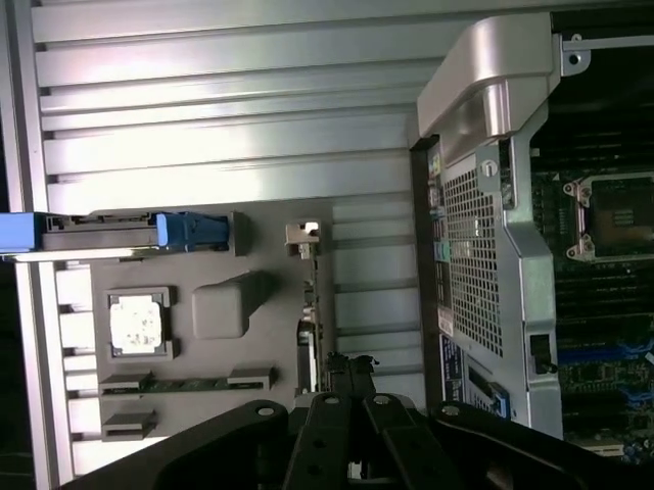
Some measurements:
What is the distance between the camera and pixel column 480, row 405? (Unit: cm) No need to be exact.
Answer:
about 32 cm
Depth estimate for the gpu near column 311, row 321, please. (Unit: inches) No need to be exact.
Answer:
about 11 in
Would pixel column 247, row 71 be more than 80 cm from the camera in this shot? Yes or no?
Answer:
no
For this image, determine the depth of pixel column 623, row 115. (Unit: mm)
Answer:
about 342 mm
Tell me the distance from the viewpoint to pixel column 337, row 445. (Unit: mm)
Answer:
about 83 mm
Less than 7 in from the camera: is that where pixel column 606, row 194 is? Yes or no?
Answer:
no
